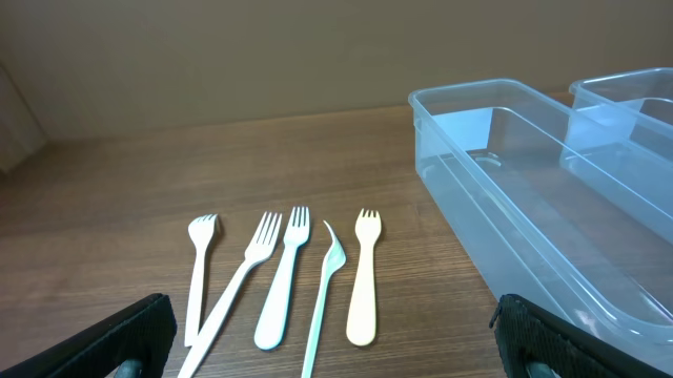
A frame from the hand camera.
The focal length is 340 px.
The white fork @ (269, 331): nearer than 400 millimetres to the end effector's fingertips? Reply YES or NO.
YES
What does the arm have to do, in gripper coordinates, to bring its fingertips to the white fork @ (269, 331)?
left: 52 millimetres, down: 144 millimetres, forward: 120 millimetres
